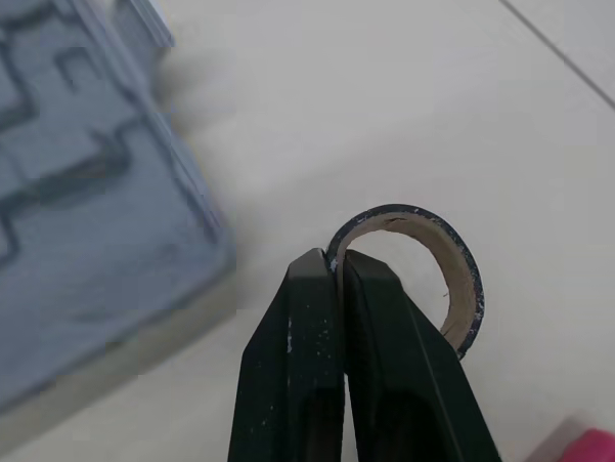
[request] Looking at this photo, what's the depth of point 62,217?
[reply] 13.5 cm
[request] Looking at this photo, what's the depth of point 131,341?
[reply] 12.9 cm
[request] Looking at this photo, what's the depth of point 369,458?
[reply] 6.2 cm
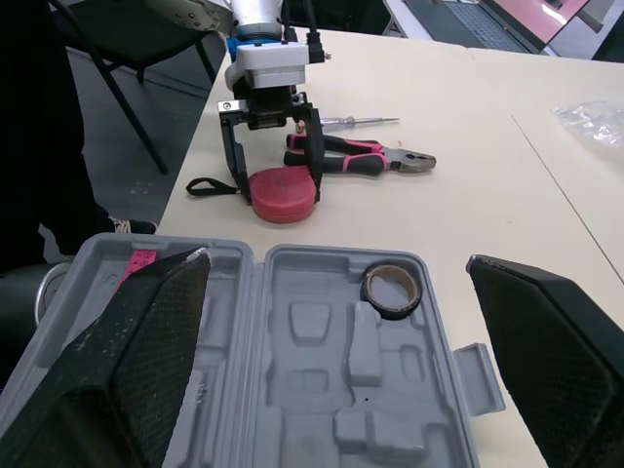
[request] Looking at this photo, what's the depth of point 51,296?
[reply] 29.6 cm
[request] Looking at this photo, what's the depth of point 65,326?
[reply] 23.2 cm
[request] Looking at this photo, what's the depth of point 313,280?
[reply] 27.8 cm
